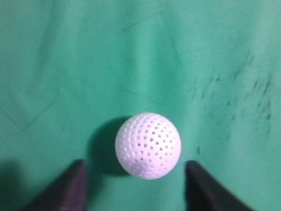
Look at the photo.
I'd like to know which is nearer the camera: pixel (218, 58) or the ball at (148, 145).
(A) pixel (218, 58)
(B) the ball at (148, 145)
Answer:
B
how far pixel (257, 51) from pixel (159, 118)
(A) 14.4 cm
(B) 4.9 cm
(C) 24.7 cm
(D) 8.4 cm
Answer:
D
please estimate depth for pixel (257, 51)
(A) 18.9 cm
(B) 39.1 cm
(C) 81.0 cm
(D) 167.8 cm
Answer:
A
